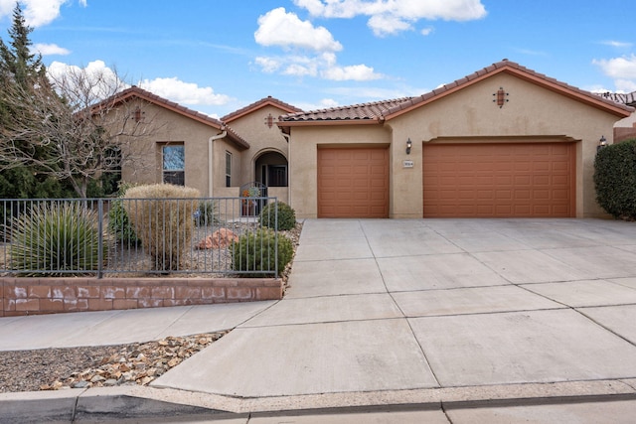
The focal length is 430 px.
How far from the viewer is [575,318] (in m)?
4.92

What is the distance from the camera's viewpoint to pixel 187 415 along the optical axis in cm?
351

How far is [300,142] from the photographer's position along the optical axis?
47.8 ft

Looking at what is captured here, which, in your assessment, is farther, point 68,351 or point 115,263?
point 115,263

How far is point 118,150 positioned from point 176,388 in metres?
13.4

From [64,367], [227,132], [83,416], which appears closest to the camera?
[83,416]

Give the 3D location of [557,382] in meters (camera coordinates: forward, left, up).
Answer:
(3.58, -1.99, -1.42)

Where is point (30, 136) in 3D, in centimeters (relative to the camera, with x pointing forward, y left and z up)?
(1255, 836, 219)

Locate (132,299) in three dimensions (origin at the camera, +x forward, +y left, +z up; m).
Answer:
(6.85, 2.94, -1.39)

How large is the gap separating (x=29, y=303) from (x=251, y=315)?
3.97 metres

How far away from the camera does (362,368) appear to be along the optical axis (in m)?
4.00

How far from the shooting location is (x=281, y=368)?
4078mm

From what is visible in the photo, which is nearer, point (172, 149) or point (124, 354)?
point (124, 354)

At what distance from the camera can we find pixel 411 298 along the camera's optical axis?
604cm

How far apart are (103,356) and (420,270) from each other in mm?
5005

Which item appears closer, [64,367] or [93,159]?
[64,367]

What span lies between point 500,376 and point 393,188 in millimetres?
10532

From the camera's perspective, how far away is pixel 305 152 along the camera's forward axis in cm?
1456

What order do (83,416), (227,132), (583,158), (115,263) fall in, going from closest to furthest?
1. (83,416)
2. (115,263)
3. (583,158)
4. (227,132)

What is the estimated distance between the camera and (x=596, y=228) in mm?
11008

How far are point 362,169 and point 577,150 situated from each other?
6.87 metres

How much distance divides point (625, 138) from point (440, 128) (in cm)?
577

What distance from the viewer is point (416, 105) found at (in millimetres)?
13617
